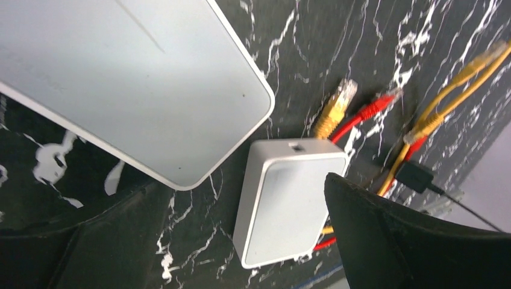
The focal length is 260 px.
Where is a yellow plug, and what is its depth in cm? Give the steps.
Position in the image: (334, 111)
Endpoints: (318, 138), (353, 81)
Span in the image = √((353 - 318)² + (138 - 81)²) = 67 px
Real span ≈ 4.7 cm
Distance from the camera = focal length · real span / span in the image = 260 · 4.7 / 67 = 18.2 cm
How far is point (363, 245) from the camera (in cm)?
10.0
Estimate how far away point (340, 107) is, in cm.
18.6
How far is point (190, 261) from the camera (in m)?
0.20
